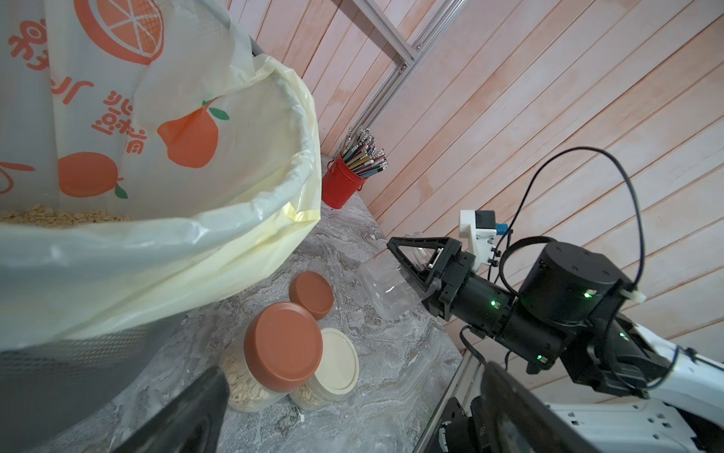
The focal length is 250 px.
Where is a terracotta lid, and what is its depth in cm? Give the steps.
Location: (283, 340)
Edges: (257, 316), (309, 377)
Span in the image = √((309 − 257)² + (377 − 316)²) = 80 px
True span ≈ 7.8 cm
Distance = focal length × true span ÷ span in the image = 250 × 7.8 ÷ 80 = 24.4 cm
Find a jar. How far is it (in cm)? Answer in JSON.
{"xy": [333, 381], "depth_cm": 30.9}
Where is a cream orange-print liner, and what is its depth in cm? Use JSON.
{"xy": [121, 24], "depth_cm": 18.5}
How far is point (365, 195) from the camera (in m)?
0.883
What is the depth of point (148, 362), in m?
0.263
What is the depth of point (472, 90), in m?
0.677
